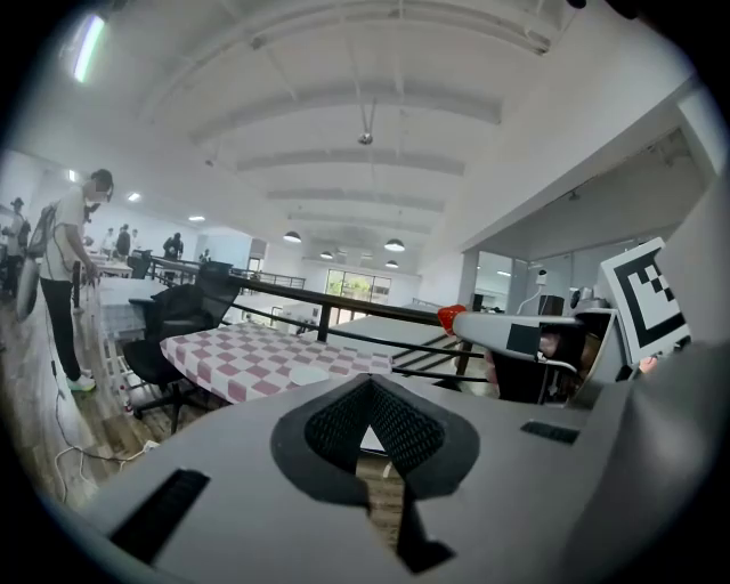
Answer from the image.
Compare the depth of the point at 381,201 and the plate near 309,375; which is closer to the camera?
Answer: The plate near 309,375
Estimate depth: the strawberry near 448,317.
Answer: Around 0.5 feet
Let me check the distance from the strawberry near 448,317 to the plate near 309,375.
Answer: Around 2.0 feet
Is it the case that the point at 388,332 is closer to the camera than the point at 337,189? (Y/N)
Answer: Y
